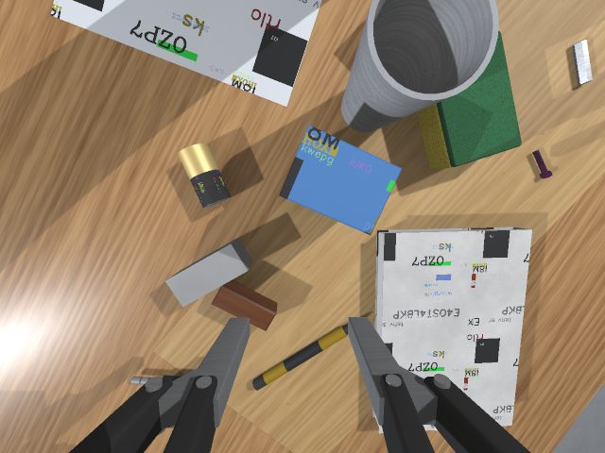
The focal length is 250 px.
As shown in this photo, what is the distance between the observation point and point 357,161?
0.15 metres

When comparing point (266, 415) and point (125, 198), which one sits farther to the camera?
point (266, 415)

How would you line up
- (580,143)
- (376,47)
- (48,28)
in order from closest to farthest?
(376,47) < (48,28) < (580,143)

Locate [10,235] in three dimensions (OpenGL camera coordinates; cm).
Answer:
(-27.1, -0.8, -23.6)

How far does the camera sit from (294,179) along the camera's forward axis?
14.7cm

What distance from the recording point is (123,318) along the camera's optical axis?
25.1 cm

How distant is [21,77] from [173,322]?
25.4 cm

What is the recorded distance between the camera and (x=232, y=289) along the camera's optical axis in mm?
230

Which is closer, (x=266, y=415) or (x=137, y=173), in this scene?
(x=137, y=173)

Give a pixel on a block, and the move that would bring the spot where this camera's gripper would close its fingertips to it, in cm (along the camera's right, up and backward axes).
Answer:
[246, 304], offset (-4.9, -2.2, -10.5)

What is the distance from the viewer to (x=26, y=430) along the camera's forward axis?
0.26 metres

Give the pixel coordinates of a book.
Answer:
[456,308]

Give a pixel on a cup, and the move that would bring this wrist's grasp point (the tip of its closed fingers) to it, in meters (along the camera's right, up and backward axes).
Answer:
(417, 58), offset (0.082, 0.167, -0.055)

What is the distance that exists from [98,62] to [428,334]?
0.39 m

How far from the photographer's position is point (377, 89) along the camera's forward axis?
139mm

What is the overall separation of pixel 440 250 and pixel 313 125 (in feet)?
0.55

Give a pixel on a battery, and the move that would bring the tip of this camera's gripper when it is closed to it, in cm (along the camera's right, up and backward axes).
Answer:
[204,175], offset (-8.0, 9.2, -8.9)

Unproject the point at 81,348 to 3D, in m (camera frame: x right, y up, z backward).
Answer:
(-0.220, -0.122, -0.253)

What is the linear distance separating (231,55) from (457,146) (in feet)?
0.68

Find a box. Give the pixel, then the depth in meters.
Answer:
(339, 180), 0.148 meters

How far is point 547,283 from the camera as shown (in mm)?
268

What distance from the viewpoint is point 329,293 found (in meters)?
0.26

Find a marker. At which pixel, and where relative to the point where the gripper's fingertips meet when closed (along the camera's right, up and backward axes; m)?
[301,357], offset (0.000, -0.082, -0.130)
